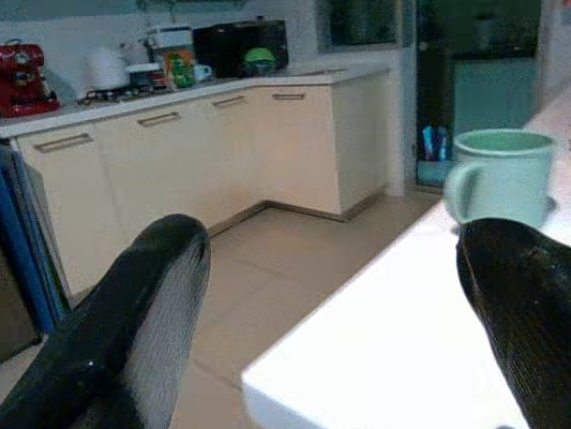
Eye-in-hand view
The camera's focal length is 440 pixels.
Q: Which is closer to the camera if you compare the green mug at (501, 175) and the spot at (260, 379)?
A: spot at (260, 379)
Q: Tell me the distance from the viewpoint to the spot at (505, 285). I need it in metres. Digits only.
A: 0.080
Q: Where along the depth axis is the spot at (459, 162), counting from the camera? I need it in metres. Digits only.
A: 0.344
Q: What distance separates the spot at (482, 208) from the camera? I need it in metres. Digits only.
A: 0.341
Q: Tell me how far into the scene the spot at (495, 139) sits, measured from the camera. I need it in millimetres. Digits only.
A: 370
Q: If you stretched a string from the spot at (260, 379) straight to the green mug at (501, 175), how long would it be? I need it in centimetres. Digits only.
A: 23.3
